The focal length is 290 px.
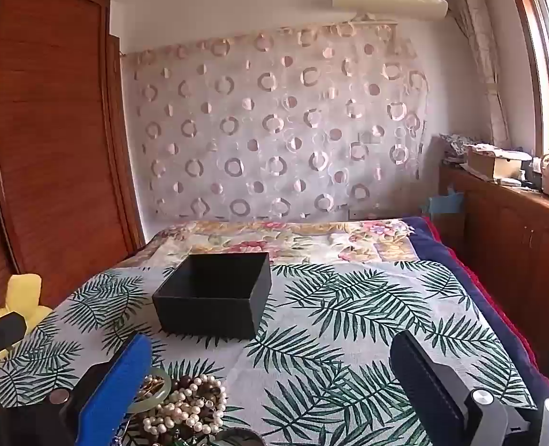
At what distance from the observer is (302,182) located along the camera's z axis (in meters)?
2.216

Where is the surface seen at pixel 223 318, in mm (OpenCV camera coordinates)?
(-59, 110, 323)

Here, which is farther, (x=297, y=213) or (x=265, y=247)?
(x=297, y=213)

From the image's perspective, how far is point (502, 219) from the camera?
1245mm

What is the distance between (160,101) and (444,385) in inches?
98.24

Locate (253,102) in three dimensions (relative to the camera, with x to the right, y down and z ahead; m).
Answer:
(-0.151, -0.902, 2.071)

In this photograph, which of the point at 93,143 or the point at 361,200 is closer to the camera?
the point at 93,143

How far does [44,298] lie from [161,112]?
1.767m

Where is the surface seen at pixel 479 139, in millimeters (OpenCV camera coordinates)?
(1571, -688, 1809)

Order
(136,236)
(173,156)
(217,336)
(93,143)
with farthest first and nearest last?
(173,156) → (136,236) → (93,143) → (217,336)

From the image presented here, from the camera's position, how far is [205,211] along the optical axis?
2.362 meters

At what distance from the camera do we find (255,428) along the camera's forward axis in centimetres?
20.8

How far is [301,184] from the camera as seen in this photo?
2223mm

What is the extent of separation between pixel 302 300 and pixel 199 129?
2.050 meters

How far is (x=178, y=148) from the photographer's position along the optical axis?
87.55 inches

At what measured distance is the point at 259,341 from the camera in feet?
1.061

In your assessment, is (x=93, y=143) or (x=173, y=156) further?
(x=173, y=156)

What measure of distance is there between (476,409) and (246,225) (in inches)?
63.21

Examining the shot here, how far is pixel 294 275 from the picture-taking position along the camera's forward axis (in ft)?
1.543

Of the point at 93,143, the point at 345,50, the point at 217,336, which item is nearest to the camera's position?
the point at 217,336

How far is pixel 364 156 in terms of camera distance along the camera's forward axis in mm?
2095

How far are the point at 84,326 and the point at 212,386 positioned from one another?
26.6cm

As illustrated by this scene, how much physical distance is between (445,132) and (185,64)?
82.02 inches
